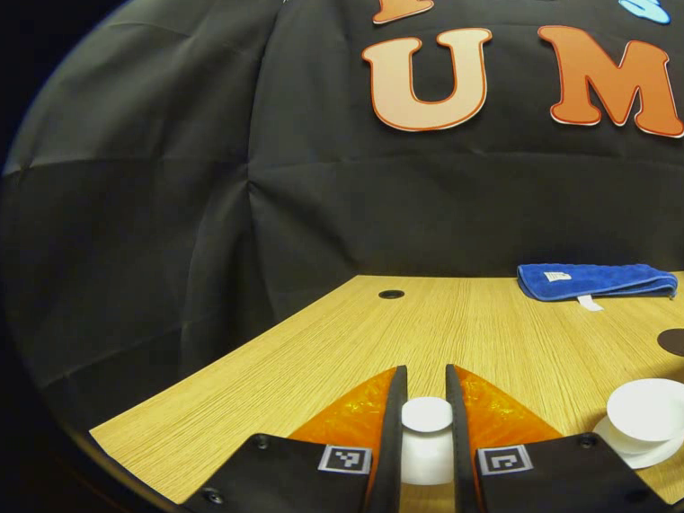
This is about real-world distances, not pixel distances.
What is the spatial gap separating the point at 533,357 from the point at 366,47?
0.829 metres

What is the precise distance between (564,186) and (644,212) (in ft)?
0.710

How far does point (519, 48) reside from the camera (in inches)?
15.29

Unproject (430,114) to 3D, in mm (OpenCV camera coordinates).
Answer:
(178, -365, 552)

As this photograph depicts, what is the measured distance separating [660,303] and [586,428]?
41.0 centimetres

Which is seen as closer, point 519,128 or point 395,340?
point 395,340

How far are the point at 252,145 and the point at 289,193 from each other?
0.598ft

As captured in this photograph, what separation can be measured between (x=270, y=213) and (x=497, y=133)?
0.578 metres

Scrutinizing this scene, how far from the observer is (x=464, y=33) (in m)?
0.436

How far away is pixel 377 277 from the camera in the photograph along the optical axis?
736 mm

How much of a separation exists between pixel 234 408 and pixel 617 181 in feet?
2.629

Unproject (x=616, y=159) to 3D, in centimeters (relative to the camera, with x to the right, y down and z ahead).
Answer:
(56.4, -24.4, 36.8)

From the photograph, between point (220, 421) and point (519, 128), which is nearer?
point (220, 421)

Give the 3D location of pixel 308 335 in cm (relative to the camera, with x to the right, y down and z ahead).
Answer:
(-5.7, 13.8, 43.3)

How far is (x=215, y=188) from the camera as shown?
0.589 m

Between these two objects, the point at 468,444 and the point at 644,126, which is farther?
the point at 644,126

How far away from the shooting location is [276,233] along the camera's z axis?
73.1 centimetres

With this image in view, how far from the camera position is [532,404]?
20.1 cm

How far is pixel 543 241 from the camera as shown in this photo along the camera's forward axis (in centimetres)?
52.3

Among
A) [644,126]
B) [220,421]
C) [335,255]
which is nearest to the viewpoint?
[220,421]

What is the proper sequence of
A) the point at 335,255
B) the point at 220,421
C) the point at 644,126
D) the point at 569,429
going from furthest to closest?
the point at 335,255 > the point at 644,126 > the point at 220,421 > the point at 569,429

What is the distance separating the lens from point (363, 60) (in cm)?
56.9

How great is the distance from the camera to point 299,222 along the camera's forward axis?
726 millimetres
